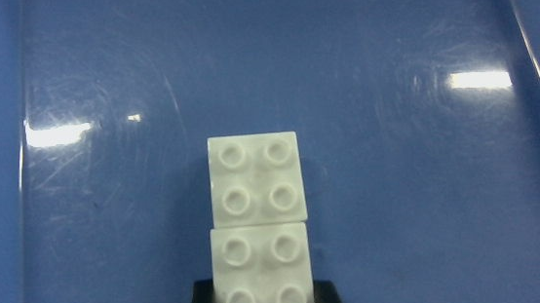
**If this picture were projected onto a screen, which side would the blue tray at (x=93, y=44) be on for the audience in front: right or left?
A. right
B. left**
B.

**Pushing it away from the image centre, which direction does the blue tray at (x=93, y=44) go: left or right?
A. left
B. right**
A.

